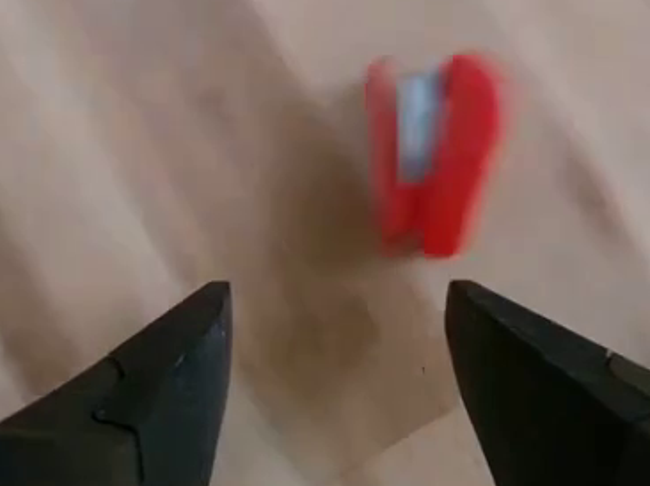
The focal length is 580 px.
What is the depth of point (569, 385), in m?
0.068
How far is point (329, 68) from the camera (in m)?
0.119
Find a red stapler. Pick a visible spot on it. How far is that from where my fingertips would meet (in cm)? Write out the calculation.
Where the fingertips would meet: pixel (349, 304), depth ≈ 10.9 cm
Red stapler: pixel (434, 109), depth ≈ 10.6 cm
Ahead = object depth - fingertip depth = 10.6 - 10.9 = -0.3 cm
Right of the fingertips ≈ 1.5 cm
Down from the fingertips ≈ -3.6 cm
Distance = √(ahead² + right² + down²) = √((-0.3)² + 1.5² + (-3.6)²) = 3.9 cm
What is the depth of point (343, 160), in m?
0.118
